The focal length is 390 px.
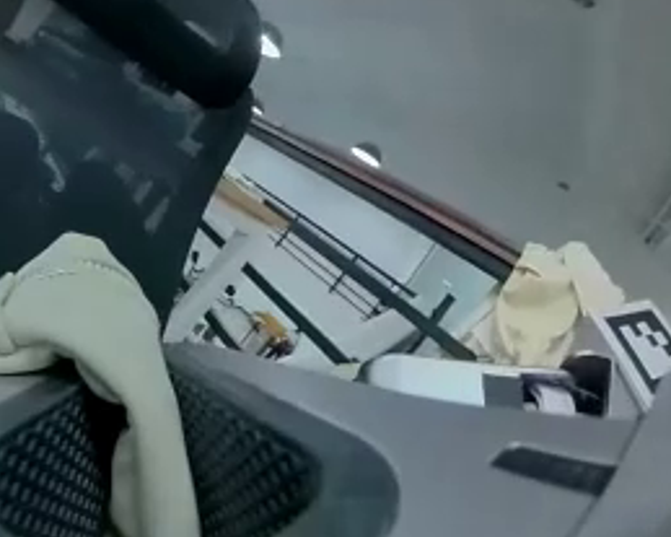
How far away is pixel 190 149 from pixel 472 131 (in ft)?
16.085

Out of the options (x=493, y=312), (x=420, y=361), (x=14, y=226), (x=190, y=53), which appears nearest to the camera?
(x=420, y=361)

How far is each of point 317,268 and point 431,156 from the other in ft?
8.787

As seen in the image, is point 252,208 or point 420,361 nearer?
point 420,361

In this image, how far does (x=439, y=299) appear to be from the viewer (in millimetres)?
7034

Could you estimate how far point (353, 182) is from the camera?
104.1 centimetres

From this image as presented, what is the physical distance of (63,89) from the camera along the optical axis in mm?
311

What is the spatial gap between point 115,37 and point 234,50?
159 millimetres

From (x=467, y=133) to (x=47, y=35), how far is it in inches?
204.08

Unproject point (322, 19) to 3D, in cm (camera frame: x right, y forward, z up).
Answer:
(6.0, 420.4, 287.3)

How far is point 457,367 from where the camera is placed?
208mm

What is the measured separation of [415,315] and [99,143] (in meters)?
0.750

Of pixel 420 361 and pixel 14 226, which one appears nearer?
pixel 420 361

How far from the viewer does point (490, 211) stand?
635.9 cm

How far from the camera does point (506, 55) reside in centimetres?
334.0

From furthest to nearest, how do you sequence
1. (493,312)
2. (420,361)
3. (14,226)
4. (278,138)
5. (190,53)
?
(278,138)
(493,312)
(190,53)
(14,226)
(420,361)

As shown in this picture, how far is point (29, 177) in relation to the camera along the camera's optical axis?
29.8cm

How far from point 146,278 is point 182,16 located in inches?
13.14

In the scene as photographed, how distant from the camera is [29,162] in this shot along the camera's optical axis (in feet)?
0.967

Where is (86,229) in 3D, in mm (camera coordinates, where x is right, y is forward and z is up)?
(-263, 368, 31)

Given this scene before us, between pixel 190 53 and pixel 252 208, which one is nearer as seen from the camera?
pixel 190 53

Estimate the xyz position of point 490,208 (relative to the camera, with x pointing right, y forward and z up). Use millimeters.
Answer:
(2343, 6283, 791)

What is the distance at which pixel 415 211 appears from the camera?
3.133 feet
